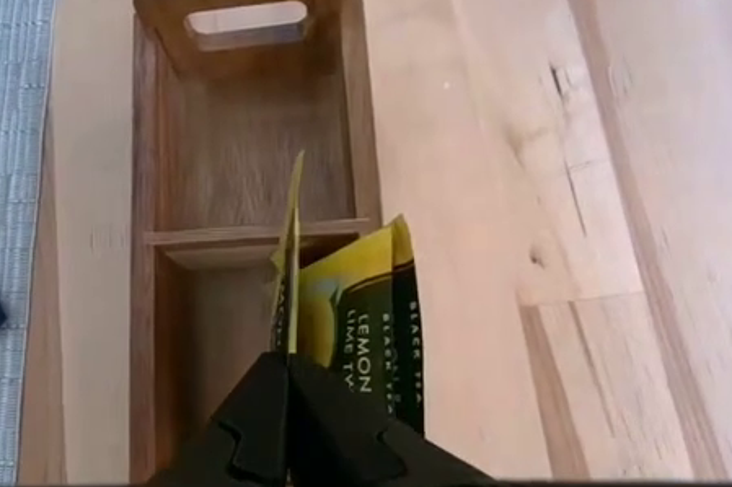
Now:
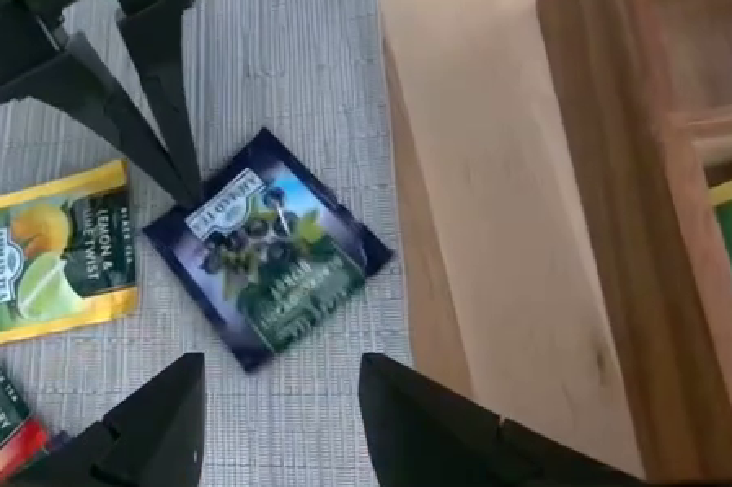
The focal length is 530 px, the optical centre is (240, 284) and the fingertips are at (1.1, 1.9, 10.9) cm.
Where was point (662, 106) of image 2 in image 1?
[141, 225]
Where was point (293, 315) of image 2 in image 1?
out of view
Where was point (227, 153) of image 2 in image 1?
out of view
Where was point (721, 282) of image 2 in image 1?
[143, 380]
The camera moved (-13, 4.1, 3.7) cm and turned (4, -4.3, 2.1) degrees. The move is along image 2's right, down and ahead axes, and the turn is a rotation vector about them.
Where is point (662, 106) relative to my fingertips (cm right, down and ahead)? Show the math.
Same point in image 1: (141, 225)
Lens distortion: small
Without the rotation = (141, 225) rotated by (-4, 4.3, -2.1) degrees = (181, 266)
Parallax in x = 181 − 662 = -481 px
Pixels from centre = 181 − 240 = -59 px
Depth = (focal length × move right − pixels from centre × move ahead) ÷ parallax = (530 × (-13) − (-59) × 3.7) ÷ (-481) = (-6890 − (-218.3)) ÷ (-481) = -6671.7 ÷ (-481) = 13.9 cm
Right of the camera = (x − centre x) × depth ÷ focal length = (662 − 240) × 13.9 ÷ 530 = 11.1 cm
Down from the camera = (y − centre y) × depth ÷ focal length = (106 − 284) × 13.9 ÷ 530 = -4.7 cm
From the fingertips = (right, down, depth) − fingertips = (11.1, -4.7, 13.9) − (1.1, 1.9, 10.9) = (10.0, -6.6, 3.0) cm
Between the fingers? no
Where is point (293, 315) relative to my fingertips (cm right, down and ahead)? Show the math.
Same point in image 1: out of view, so can't triangulate
Estimated depth ≈ 19.1 cm
Right of the camera = (x − centre x) × depth ÷ focal length = (293 − 240) × 19.1 ÷ 530 = 1.9 cm
Down from the camera = (y − centre y) × depth ÷ focal length = (315 − 284) × 19.1 ÷ 530 = 1.1 cm
From the fingertips = (right, down, depth) − fingertips = (1.9, 1.1, 19.1) − (1.1, 1.9, 10.9) = (0.8, -0.8, 8.2) cm
Between the fingers? no
